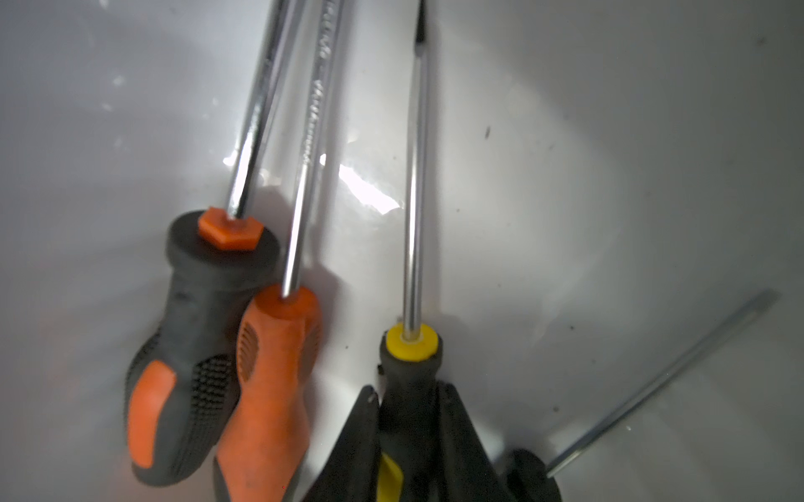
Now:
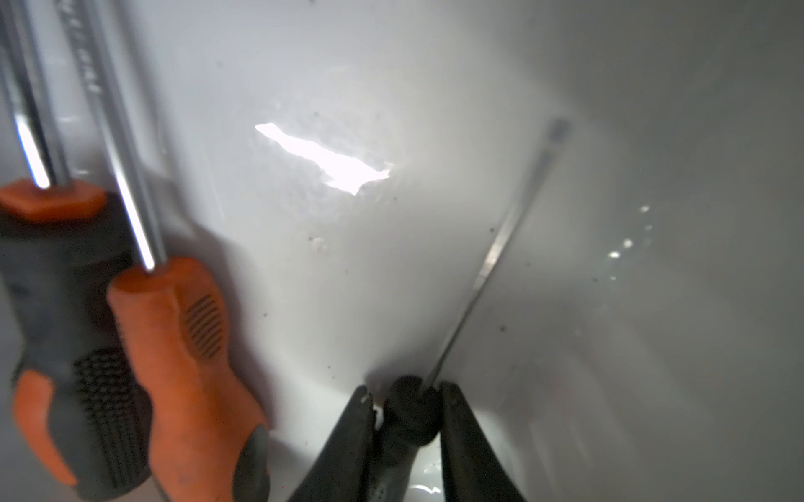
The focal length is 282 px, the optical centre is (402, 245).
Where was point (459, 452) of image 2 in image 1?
on the gripper
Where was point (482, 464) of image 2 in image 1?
on the gripper
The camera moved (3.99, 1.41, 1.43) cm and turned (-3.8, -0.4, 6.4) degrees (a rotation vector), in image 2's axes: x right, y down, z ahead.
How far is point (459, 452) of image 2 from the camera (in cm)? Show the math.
Same point in image 1: it moves with the camera, so can't triangulate
Depth ≈ 6.8 cm
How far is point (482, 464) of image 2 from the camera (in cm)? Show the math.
Same point in image 1: it moves with the camera, so can't triangulate
Depth ≈ 6.3 cm
